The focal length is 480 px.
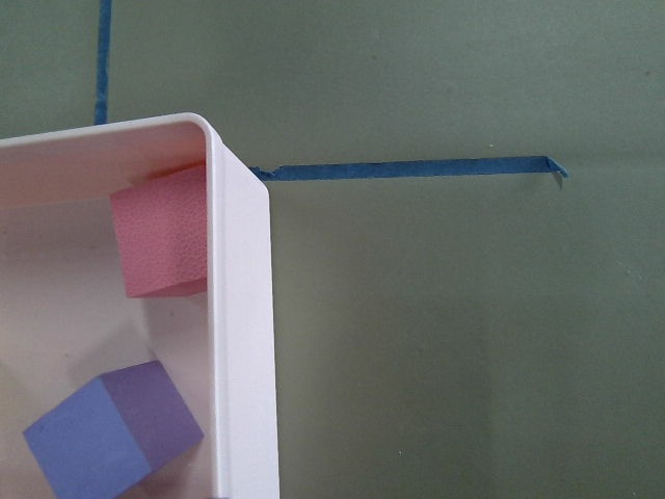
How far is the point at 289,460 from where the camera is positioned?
306 millimetres

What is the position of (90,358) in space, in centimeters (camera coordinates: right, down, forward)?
(-17.1, 7.8, 33.8)

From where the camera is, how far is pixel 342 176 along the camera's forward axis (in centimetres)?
31.5

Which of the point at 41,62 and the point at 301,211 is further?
the point at 41,62

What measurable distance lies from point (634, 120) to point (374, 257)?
173mm

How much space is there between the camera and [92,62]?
14.23 inches

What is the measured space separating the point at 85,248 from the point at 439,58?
0.277m

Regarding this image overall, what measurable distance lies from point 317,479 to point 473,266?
165 mm

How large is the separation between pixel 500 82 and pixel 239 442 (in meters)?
0.257

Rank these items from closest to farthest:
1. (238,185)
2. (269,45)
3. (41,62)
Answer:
1. (238,185)
2. (269,45)
3. (41,62)

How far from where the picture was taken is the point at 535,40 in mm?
297

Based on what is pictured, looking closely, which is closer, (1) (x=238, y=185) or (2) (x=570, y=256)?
(1) (x=238, y=185)

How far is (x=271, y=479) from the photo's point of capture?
0.290 m

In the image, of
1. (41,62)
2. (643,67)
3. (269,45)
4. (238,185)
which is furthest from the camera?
(41,62)

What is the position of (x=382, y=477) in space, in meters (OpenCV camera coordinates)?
(0.030, 0.141, 0.294)

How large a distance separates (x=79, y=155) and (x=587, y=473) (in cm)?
33.5

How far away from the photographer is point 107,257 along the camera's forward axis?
34.2 centimetres

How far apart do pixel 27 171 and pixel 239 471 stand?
0.212m

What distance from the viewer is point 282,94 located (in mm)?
328

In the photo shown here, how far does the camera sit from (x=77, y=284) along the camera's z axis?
345mm

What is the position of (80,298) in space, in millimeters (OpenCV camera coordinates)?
(-181, 36, 343)

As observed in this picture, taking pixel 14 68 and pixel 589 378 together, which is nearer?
pixel 589 378

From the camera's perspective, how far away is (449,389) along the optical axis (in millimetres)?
291
